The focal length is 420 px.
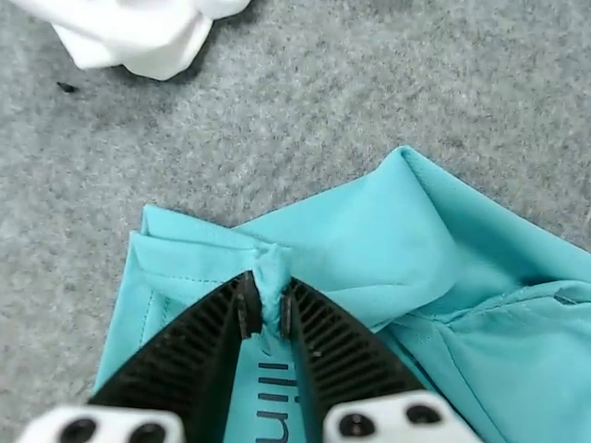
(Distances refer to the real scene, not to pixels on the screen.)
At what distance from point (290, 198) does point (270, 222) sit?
0.017 meters

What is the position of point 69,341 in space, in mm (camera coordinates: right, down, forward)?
(-85, 50, 167)

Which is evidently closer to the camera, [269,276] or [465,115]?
[269,276]

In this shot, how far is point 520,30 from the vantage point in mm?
189

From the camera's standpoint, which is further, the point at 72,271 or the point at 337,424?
the point at 72,271

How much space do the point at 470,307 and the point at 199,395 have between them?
0.119 meters

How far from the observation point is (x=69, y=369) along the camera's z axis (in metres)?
0.167

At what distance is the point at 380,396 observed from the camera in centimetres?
8.0

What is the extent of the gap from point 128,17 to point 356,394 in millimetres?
135

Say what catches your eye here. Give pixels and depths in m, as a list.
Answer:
- teal shirt [369,250]: 0.156 m

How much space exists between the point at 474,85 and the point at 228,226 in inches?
4.87

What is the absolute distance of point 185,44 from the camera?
0.163 m

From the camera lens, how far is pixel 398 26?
183mm

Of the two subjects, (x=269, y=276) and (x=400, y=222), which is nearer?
(x=269, y=276)

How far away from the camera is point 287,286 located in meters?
0.128

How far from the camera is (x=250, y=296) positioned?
122mm

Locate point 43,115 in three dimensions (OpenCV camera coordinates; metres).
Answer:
(-0.097, -0.040, 0.170)

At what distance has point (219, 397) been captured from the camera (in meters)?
0.094
